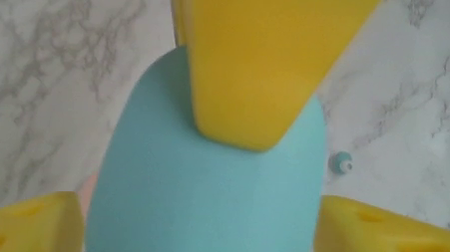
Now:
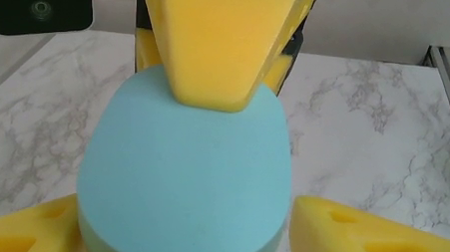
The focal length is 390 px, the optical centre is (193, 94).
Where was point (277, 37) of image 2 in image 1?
moved
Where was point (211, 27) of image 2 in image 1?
moved
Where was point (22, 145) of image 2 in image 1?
[23, 37]
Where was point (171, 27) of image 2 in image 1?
moved
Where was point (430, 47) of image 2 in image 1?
out of view
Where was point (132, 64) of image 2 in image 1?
out of view
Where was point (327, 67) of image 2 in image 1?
out of view
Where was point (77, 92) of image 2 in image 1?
out of view
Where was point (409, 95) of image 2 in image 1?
out of view
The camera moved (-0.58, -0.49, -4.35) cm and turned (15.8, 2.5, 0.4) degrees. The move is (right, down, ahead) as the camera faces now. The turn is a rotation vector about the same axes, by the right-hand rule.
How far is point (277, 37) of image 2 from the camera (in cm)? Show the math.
Match in image 1: it moved, so can't triangulate
Estimated depth ≈ 8.7 cm
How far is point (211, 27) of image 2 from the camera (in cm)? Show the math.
Match in image 1: it moved, so can't triangulate
Estimated depth ≈ 8.6 cm
